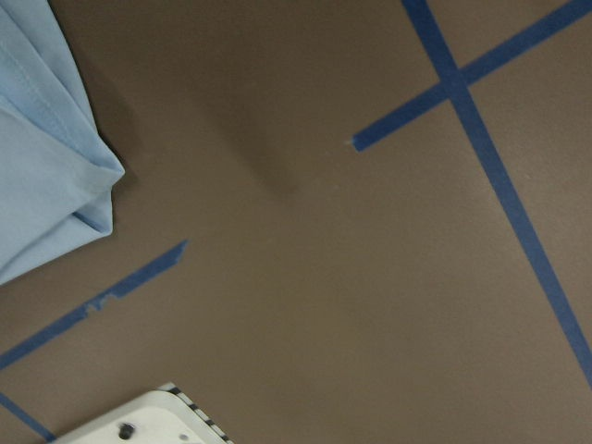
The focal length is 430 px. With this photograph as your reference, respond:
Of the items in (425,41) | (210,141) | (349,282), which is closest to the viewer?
(425,41)

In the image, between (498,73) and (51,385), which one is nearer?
(498,73)

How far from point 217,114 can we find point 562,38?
177mm

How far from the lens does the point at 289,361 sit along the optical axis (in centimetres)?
30.0

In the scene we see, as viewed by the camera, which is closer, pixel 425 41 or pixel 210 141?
pixel 425 41

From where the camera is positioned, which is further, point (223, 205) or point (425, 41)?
point (223, 205)

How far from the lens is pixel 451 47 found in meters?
0.213

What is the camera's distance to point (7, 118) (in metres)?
0.232

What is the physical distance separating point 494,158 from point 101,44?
0.216 m

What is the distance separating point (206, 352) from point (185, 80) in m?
0.182

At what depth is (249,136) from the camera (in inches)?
9.31

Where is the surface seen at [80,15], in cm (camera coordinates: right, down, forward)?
(-10.8, -10.3, 21.3)

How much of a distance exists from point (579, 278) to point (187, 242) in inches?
9.55

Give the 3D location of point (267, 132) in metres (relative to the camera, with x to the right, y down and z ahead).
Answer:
(-0.016, -0.048, 0.235)

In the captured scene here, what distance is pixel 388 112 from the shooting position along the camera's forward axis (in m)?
0.228

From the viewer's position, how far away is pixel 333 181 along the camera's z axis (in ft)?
0.806

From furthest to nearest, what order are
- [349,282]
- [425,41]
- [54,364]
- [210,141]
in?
[54,364], [349,282], [210,141], [425,41]

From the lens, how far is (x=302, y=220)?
0.840 ft

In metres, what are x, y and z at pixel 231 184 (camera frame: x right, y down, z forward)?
(-0.038, -0.021, 0.248)

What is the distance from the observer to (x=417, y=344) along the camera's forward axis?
0.288m

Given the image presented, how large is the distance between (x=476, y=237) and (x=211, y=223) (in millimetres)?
159

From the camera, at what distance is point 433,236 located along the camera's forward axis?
256mm

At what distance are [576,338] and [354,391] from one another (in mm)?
152
